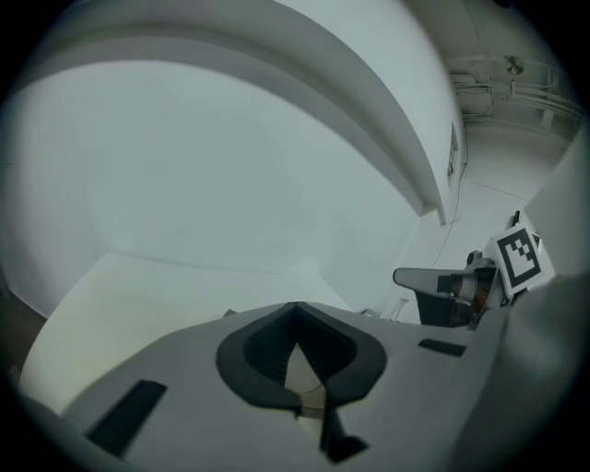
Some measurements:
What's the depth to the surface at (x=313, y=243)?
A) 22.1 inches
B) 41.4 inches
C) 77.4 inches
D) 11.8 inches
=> A) 22.1 inches
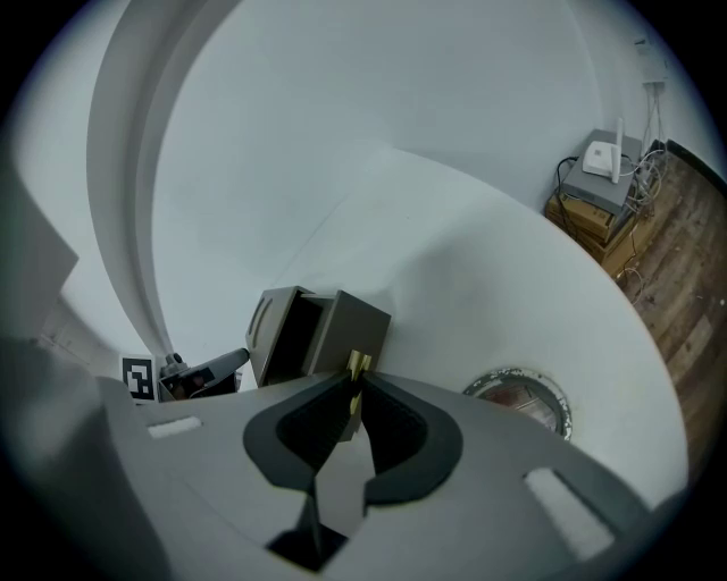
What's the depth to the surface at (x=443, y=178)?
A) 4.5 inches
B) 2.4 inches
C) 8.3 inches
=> C) 8.3 inches
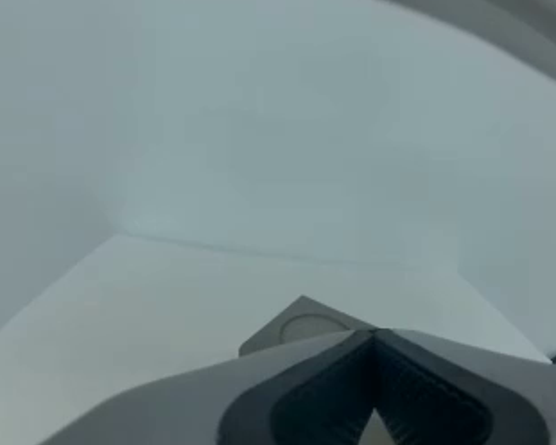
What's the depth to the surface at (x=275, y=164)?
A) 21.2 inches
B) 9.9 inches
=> A) 21.2 inches
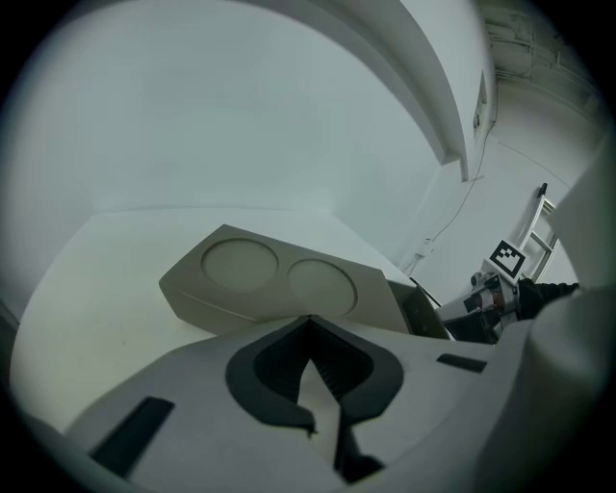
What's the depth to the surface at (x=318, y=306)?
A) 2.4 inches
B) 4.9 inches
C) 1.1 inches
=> B) 4.9 inches
